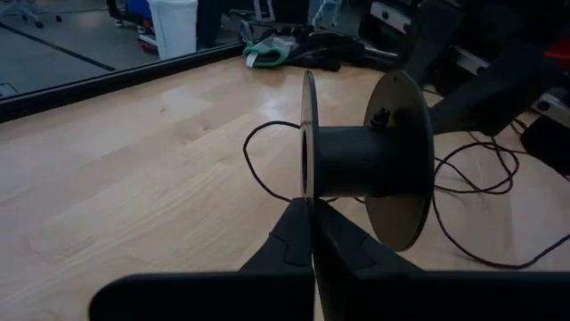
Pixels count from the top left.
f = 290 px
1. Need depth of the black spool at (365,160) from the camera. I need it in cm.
11.2 centimetres or so.
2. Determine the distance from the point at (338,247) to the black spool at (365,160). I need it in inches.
Close to 2.0 inches.
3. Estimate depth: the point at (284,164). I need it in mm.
296 millimetres.
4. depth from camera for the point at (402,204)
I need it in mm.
It's about 111 millimetres away.
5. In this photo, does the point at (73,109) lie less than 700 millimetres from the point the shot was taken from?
yep
